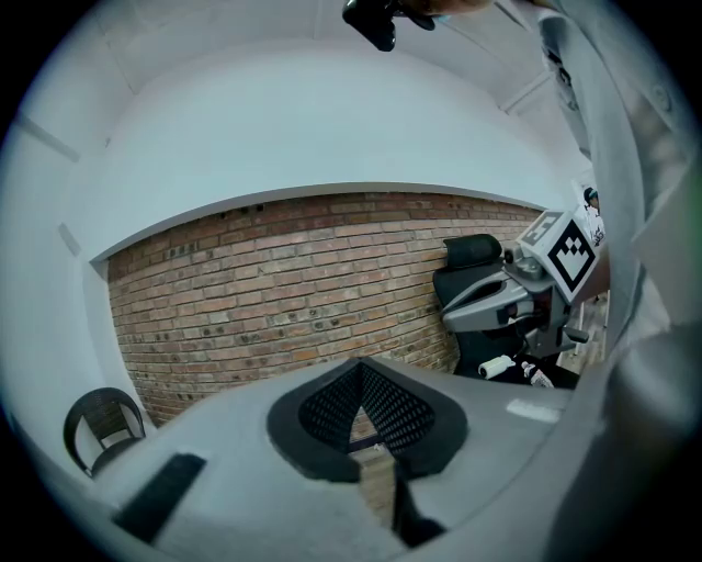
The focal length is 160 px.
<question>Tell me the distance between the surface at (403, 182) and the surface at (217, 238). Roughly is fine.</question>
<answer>0.90 metres</answer>
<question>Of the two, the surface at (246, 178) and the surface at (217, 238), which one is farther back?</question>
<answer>the surface at (217, 238)</answer>
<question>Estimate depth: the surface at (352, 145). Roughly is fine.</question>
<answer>0.62 metres</answer>
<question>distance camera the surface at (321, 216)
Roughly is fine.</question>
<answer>0.74 metres</answer>
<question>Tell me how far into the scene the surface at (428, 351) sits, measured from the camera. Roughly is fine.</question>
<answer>0.85 metres</answer>
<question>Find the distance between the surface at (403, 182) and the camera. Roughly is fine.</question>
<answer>0.68 metres</answer>
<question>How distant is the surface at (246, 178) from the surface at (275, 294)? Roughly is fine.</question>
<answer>0.51 metres</answer>
